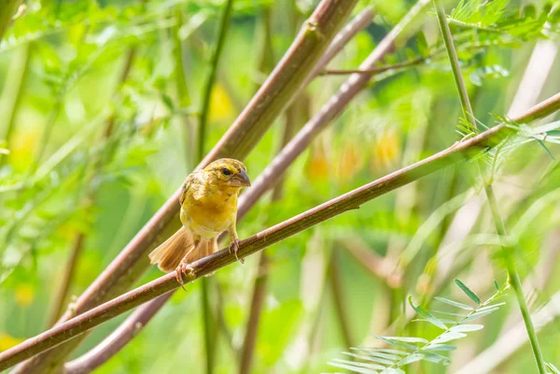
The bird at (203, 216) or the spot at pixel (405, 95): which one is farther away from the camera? The spot at pixel (405, 95) sits farther back.
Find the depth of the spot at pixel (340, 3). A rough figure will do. The camera is 768 millimetres from the spot at pixel (340, 3).
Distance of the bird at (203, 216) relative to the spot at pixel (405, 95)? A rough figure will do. Roughly 318 millimetres.
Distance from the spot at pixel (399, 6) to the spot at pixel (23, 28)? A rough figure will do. Straight line: 342 millimetres.
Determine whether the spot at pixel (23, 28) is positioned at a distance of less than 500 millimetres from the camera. no
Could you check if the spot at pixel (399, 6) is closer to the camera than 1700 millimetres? yes
